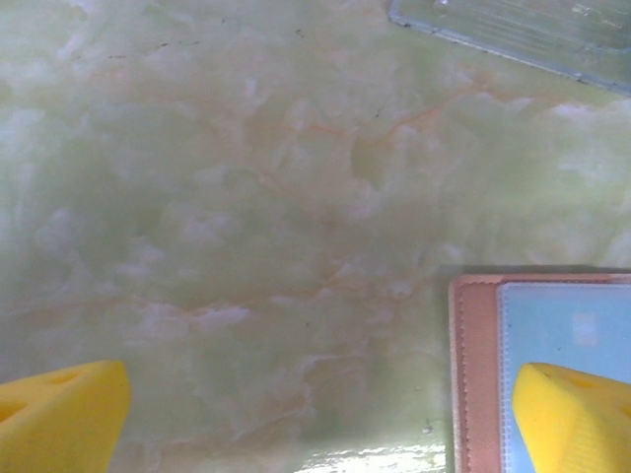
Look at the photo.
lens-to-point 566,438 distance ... 7 centimeters.
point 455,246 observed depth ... 14 centimeters.
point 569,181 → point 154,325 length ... 16 centimeters.
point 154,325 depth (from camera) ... 13 centimeters.
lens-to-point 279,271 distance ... 13 centimeters.
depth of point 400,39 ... 15 centimeters.
